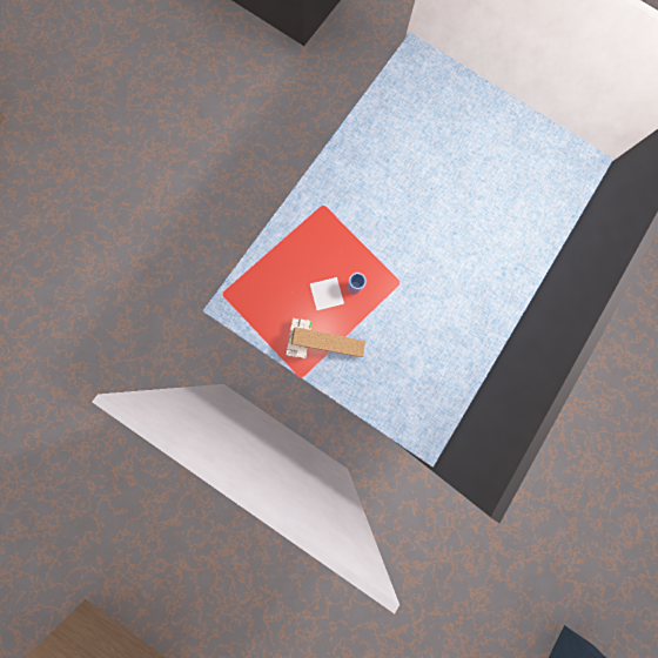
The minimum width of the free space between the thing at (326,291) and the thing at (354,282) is 2.2 cm.
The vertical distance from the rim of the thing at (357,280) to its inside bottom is 7.1 cm.
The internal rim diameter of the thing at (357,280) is 3.8 cm.
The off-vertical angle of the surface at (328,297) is 90°.
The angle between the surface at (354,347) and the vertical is 76°.
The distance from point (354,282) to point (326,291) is 8.6 cm.
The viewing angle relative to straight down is 8°.
